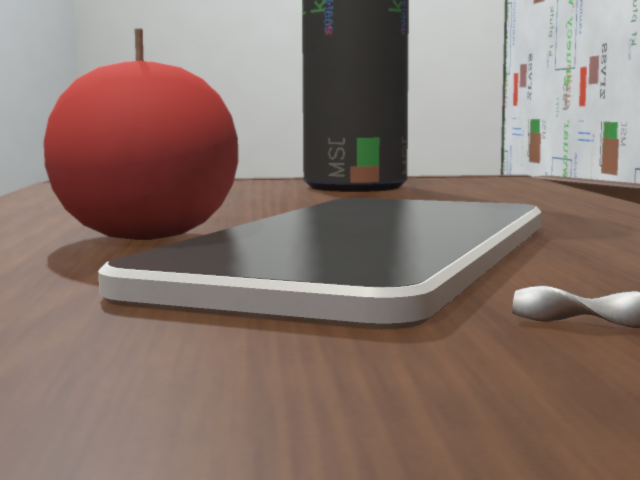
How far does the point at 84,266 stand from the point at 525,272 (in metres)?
0.116

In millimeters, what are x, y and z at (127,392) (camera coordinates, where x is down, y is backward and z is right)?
(23, -135, -29)

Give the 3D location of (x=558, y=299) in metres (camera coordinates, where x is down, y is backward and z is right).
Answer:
(0.011, -0.175, 0.046)

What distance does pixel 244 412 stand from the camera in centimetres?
12.6

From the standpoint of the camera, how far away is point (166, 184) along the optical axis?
0.263 m

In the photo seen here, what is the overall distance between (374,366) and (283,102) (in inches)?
135.27

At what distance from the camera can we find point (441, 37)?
321.4 cm

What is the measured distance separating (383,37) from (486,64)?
2.828 m

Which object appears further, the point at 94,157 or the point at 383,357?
the point at 94,157

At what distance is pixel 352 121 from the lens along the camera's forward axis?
43.2 centimetres

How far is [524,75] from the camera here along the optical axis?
836 mm

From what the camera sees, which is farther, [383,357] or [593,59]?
[593,59]

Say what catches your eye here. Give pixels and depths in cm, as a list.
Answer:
- phone (328,263): 19.7 cm

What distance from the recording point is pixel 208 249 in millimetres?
217

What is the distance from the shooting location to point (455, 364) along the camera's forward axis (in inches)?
5.87

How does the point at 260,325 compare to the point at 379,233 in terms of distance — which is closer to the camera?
the point at 260,325

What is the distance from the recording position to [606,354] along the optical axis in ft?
0.507

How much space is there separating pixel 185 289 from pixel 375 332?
4.2 cm
